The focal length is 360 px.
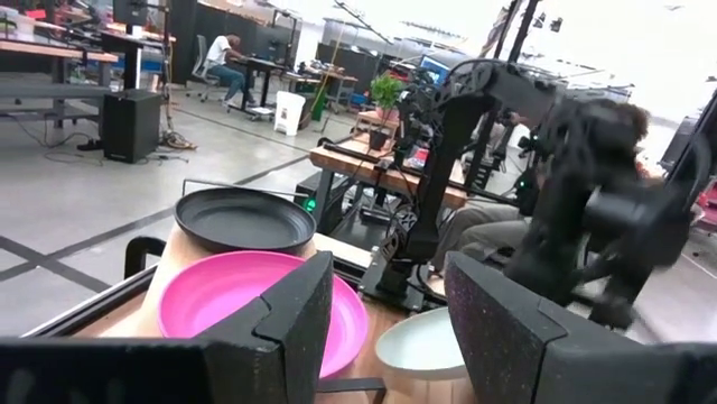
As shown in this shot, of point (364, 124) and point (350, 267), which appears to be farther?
point (364, 124)

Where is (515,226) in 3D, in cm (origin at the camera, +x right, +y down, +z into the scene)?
(83.6, 11.6, 195.0)

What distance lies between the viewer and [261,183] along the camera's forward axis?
11.604 ft

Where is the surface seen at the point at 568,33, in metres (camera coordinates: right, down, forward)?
(2.421, -1.994, 4.184)

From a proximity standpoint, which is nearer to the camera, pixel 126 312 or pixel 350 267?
pixel 126 312

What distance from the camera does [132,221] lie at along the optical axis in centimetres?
238.3

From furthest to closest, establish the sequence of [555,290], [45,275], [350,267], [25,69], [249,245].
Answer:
1. [25,69]
2. [45,275]
3. [350,267]
4. [249,245]
5. [555,290]

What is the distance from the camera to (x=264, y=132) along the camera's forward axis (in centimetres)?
526.2

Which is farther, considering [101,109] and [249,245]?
[101,109]

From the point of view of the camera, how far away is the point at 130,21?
3608mm

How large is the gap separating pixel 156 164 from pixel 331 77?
2809mm

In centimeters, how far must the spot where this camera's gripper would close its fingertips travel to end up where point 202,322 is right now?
30.9

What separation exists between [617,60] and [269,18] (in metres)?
4.529

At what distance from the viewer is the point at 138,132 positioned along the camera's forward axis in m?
3.233

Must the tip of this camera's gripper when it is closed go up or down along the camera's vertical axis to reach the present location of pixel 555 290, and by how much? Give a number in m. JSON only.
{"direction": "down", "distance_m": 0.068}

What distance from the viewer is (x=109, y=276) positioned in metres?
1.857

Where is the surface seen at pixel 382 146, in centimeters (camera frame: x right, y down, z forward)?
(13.1, -35.0, 219.4)

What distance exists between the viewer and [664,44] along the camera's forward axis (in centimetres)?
389.1

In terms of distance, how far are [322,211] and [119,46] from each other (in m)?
3.014

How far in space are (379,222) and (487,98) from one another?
232.4 cm

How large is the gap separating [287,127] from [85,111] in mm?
2432

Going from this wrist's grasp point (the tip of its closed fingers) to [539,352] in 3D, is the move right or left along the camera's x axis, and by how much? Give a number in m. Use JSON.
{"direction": "right", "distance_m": 0.020}

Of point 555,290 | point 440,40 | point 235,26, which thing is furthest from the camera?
point 235,26

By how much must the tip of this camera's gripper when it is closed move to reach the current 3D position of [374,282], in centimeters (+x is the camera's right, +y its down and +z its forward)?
(1.7, 13.3, 60.2)

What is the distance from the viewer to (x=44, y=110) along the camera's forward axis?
3366mm

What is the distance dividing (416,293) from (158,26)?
4.437 metres

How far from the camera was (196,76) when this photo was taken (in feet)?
18.091
